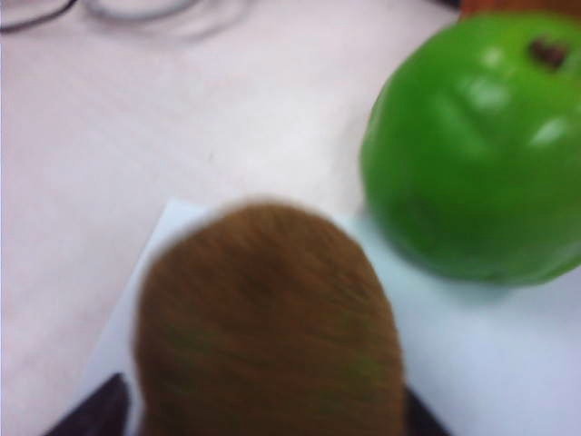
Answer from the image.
### Distance between end-effector fingertips and the kiwi near (268,322)?
1.7 centimetres.

### Checking alignment with the white paper sheet near (490,363): does the arm go left or right?
(1) left
(2) right
(2) right

### Estimate how much forward motion is left before the fingertips draw even with the white paper sheet near (490,363).
1.8 centimetres.

